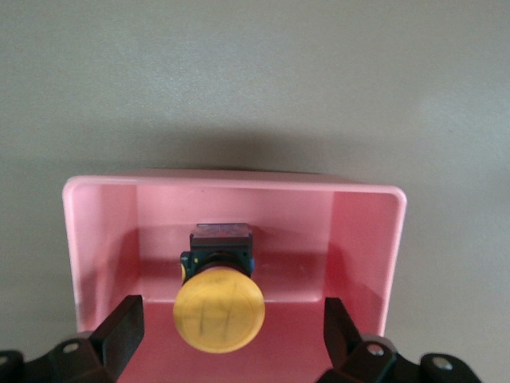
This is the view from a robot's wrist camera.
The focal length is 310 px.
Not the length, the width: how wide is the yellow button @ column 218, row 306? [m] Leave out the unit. 0.036
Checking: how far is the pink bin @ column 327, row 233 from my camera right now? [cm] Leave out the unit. 21.0
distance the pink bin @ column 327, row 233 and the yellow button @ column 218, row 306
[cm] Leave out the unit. 10.9
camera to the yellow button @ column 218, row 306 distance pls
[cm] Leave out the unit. 12.3
